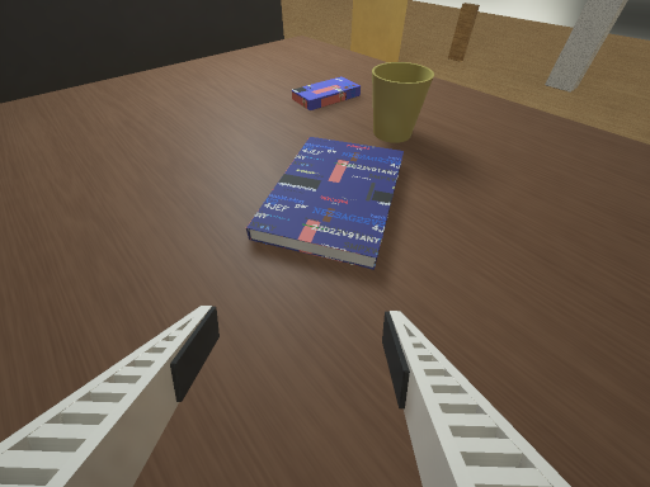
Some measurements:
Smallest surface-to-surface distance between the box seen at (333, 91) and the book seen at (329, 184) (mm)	131
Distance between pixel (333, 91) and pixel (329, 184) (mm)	290
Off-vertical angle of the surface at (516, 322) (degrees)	90
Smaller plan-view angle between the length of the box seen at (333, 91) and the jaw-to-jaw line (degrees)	37
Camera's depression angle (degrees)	47
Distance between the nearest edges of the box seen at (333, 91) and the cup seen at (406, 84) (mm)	115
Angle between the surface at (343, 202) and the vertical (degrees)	90
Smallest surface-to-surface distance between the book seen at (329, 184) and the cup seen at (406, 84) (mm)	50
